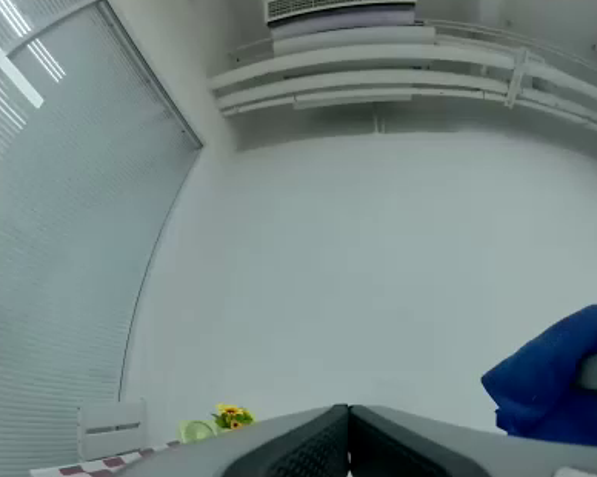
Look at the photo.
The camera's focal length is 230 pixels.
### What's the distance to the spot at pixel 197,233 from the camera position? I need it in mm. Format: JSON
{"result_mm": 1468}

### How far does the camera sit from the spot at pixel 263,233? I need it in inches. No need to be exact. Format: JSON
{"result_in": 53}

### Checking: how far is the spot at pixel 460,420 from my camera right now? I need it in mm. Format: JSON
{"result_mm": 571}

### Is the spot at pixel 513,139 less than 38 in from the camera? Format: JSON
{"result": false}

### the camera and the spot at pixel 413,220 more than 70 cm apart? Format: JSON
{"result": true}

